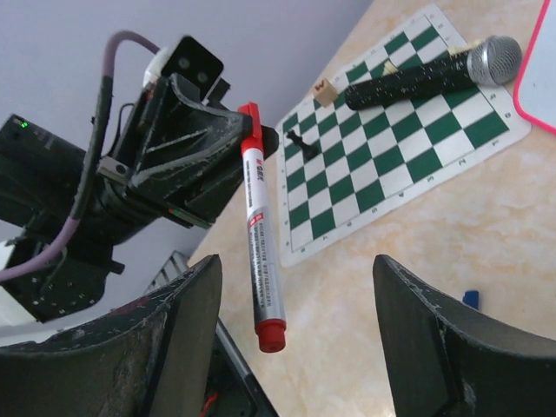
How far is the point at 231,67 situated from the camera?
0.677m

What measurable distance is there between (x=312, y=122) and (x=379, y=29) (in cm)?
20.0

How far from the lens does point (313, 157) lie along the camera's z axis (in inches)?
22.93

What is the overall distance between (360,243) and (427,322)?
1.182 ft

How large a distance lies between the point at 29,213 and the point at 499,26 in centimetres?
53.2

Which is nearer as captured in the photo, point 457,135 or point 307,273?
point 457,135

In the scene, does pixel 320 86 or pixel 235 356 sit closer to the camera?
pixel 235 356

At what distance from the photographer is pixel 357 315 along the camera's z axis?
390 mm

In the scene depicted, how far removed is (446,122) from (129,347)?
0.442 meters

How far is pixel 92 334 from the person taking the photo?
71 millimetres

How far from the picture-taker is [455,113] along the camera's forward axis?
42.5 cm

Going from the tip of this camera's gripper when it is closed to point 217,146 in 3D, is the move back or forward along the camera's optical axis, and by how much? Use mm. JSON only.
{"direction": "forward", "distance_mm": 51}

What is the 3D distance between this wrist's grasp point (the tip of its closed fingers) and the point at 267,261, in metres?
0.015

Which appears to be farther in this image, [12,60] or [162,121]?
[12,60]

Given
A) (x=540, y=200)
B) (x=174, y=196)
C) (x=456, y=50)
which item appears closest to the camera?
(x=174, y=196)

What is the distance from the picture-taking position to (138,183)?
0.224 m

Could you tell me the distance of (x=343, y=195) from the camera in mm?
493

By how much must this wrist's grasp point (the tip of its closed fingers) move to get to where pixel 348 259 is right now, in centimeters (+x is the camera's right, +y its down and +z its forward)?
(7.5, 3.8, 28.6)

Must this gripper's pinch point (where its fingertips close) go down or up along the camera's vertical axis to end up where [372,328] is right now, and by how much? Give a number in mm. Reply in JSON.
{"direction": "down", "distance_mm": 100}

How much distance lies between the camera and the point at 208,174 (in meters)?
0.226

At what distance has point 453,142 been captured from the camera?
406 millimetres

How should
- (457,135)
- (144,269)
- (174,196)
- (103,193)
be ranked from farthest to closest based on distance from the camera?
(144,269)
(457,135)
(103,193)
(174,196)

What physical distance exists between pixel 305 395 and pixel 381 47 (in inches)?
20.60

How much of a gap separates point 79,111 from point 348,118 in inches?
16.26

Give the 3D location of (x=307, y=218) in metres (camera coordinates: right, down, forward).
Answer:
(0.043, 0.014, 0.522)

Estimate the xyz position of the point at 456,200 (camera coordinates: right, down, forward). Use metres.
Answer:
(0.183, -0.008, 0.371)

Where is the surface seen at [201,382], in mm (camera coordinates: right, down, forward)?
(-23, 54, 118)
